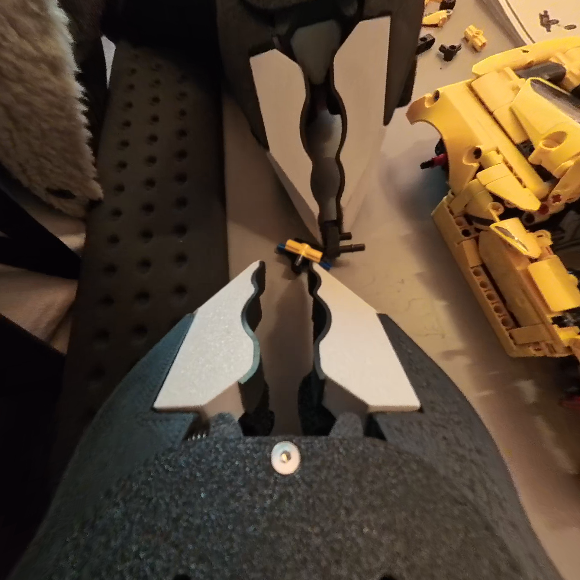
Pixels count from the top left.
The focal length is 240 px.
(1) Can you tell how far the black connector @ (334, 238) is from the camera, in inches? Roughly is fine. Answer in a sentence.
Solution: Relative to the camera, the black connector @ (334, 238) sits at a depth of 6in.
(2) Is the yellow connector @ (303, 249) nearer than 4.6in to the camera or not?
Solution: No
(3) Depth estimate for the booklet @ (533, 18), please. Measure in inches. Roughly is fine. Tell me briefly.
Solution: The booklet @ (533, 18) is at a depth of 8in.
(4) the spot at (78, 192) further than 9.5in from cam
Solution: No
(5) Estimate the distance from the camera to the spot at (428, 294). Measure in inches. Roughly is fine. Tell me briefly.
Solution: The spot at (428, 294) lies at roughly 6in from the camera.
(6) Compute the depth of the spot at (191, 353) in camera coordinates. Measure in inches. Roughly is fine. Answer in a sentence.
Solution: Along the camera's viewing axis, the spot at (191, 353) is 3in out.
(7) Determine whether the spot at (571, 430) is located at a distance greater than 8.9in from the camera.
Solution: No
(8) I want to know how far the spot at (245, 233) is from the camera. Measure in inches. Roughly is fine. Tell me briefly.
Solution: Measured from the camera, the spot at (245, 233) is 7in away.
